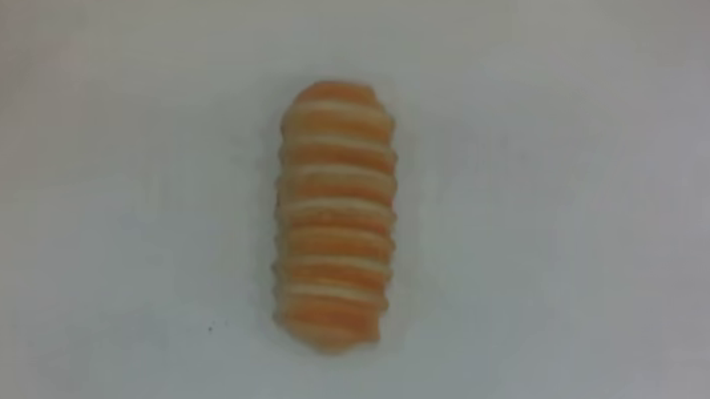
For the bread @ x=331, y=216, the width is six centimetres.
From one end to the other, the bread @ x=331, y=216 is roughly fourteen centimetres.
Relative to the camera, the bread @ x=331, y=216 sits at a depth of forty centimetres.
